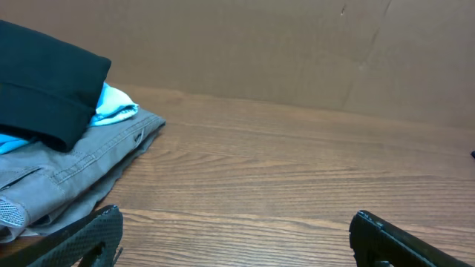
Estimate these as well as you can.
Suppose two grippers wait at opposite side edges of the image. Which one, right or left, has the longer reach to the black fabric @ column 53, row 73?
Right
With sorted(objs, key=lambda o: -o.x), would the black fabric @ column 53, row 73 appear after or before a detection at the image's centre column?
After
